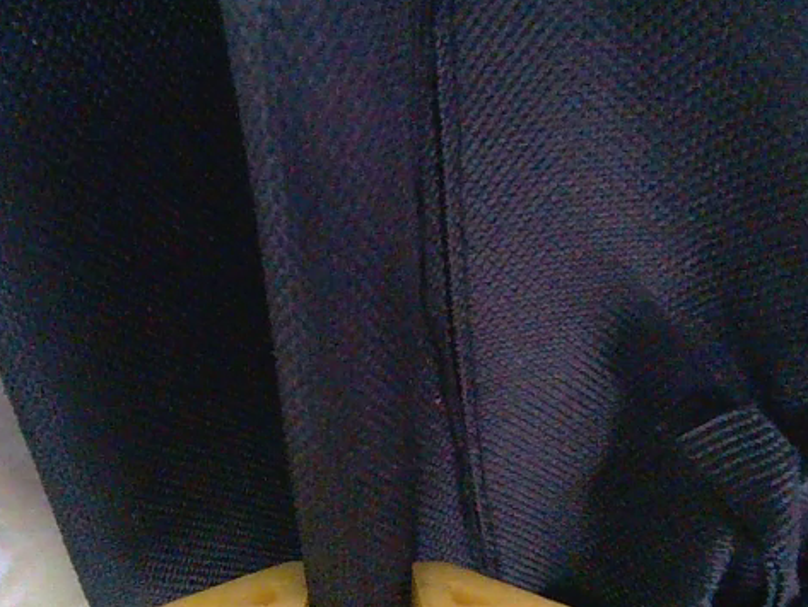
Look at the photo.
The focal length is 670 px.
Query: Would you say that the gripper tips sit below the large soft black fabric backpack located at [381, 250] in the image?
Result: Yes.
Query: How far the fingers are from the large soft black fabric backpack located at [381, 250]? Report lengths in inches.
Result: About 1.8 in.
